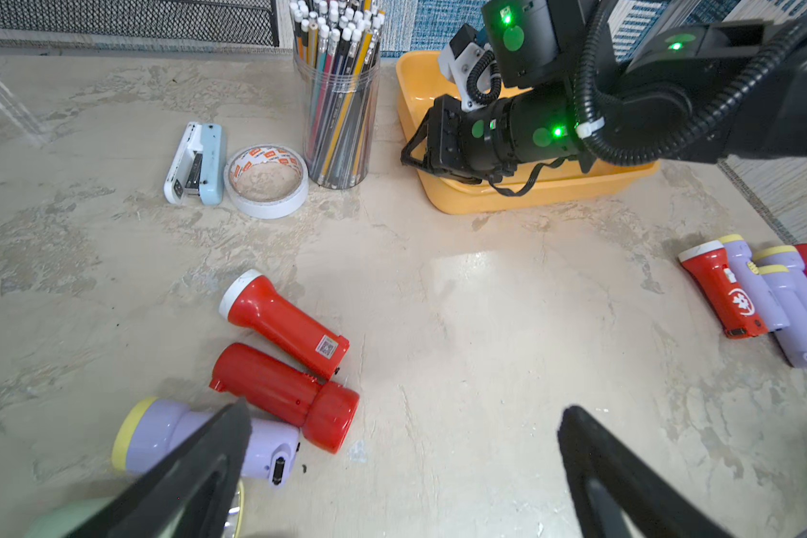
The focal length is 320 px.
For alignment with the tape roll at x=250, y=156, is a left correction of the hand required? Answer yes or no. yes
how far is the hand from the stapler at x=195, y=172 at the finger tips About 14.8 inches from the stapler at x=195, y=172.
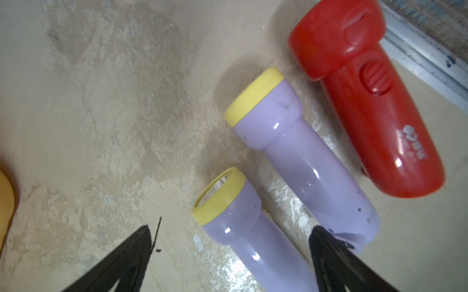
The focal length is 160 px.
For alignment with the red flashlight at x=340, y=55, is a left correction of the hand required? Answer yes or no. no
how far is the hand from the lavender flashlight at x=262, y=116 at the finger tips About 2.7 inches from the lavender flashlight at x=262, y=116.
